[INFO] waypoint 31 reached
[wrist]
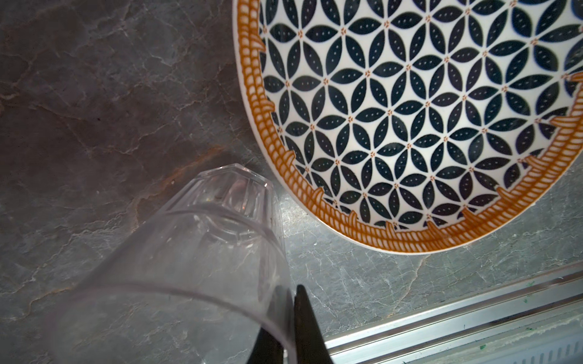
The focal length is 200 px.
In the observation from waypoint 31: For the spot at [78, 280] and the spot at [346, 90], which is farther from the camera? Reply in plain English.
Of the spot at [78, 280] and the spot at [346, 90], the camera is farther from the spot at [78, 280].
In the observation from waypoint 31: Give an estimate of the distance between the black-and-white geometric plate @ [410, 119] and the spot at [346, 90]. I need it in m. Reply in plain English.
The distance from the black-and-white geometric plate @ [410, 119] to the spot at [346, 90] is 0.05 m.
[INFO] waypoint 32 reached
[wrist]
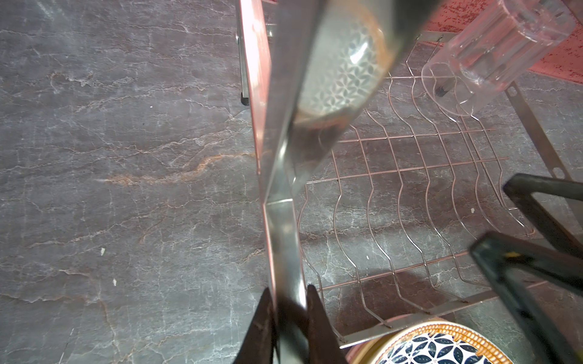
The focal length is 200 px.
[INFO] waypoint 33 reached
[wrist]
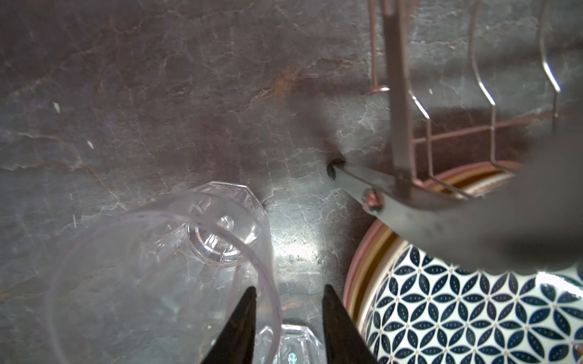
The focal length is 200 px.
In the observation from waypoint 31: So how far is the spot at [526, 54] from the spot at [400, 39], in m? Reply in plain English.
The distance from the spot at [526, 54] to the spot at [400, 39] is 0.08 m.
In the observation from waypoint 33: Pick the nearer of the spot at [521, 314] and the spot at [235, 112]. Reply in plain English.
Between the spot at [521, 314] and the spot at [235, 112], the lens is nearest to the spot at [235, 112].
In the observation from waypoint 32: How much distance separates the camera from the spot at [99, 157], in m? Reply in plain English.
The camera depth at the spot at [99, 157] is 0.21 m.
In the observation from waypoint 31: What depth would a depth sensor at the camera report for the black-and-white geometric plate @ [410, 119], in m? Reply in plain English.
The z-distance from the camera to the black-and-white geometric plate @ [410, 119] is 0.13 m.
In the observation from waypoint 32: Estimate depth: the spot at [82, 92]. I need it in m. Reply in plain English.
The estimated depth of the spot at [82, 92] from the camera is 0.23 m.
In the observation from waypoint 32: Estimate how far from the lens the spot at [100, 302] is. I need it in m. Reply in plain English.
The camera is separated from the spot at [100, 302] by 0.18 m.
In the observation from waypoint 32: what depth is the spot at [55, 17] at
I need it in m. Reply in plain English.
Relative to the camera, the spot at [55, 17] sits at a depth of 0.25 m.
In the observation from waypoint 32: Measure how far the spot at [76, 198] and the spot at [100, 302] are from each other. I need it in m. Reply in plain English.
The vector from the spot at [76, 198] to the spot at [100, 302] has a length of 0.09 m.
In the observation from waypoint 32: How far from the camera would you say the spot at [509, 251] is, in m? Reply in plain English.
The camera depth at the spot at [509, 251] is 0.09 m.
